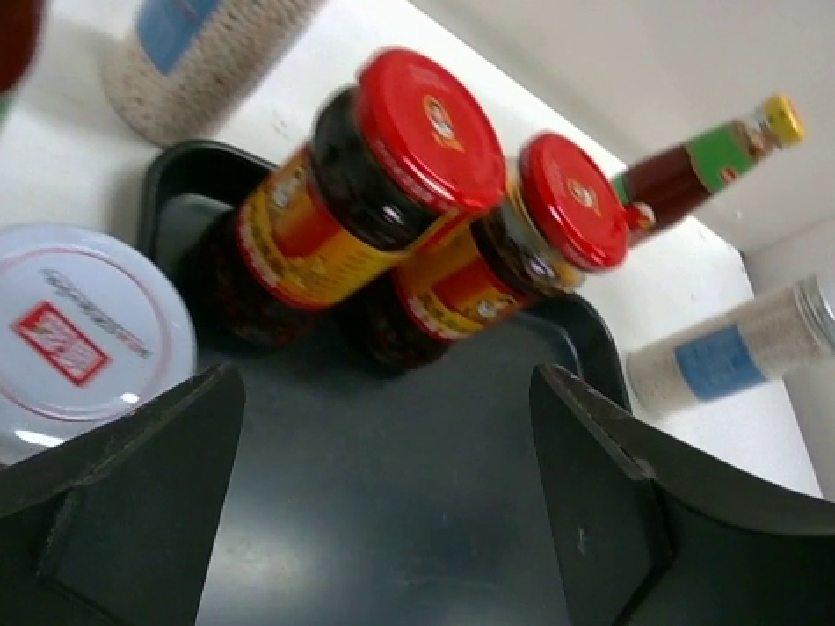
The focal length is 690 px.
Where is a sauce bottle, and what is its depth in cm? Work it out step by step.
Location: (667, 185)
Endpoints: (693, 138), (720, 189)
Size in pixels = sqrt((720 - 693)**2 + (189 - 138)**2) = 58 px
Physical size ~ 3.8 cm
Distance = focal length * physical size / size in pixels = 690 * 3.8 / 58 = 45.2 cm
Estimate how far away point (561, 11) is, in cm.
61.1
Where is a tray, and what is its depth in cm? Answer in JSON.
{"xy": [385, 572], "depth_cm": 30.9}
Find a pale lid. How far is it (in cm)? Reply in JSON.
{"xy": [50, 331], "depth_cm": 15.9}
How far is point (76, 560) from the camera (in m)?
0.078
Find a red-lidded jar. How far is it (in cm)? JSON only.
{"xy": [561, 225], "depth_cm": 26.7}
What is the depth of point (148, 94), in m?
0.302
